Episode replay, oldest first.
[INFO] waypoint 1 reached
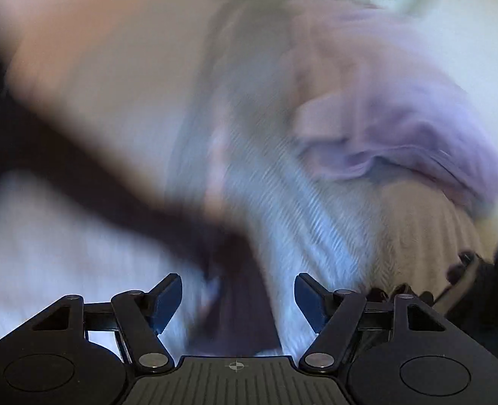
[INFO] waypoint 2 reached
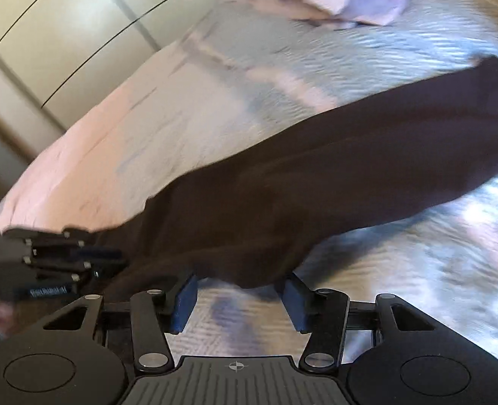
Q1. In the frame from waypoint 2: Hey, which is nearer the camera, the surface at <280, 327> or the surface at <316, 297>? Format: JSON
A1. {"value": "surface at <316, 297>"}

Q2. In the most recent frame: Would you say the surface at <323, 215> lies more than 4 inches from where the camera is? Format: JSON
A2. {"value": true}

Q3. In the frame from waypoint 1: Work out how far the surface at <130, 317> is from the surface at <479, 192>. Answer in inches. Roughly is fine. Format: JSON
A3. {"value_in": 23}

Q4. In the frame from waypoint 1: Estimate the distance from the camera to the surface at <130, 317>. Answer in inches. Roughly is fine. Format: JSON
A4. {"value_in": 3}

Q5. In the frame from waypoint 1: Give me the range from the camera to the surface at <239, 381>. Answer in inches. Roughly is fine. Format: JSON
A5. {"value_in": 2}

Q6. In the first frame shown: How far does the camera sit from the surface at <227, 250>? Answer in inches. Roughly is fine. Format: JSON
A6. {"value_in": 13}

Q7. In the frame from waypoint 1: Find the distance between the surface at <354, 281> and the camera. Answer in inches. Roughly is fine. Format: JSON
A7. {"value_in": 14}

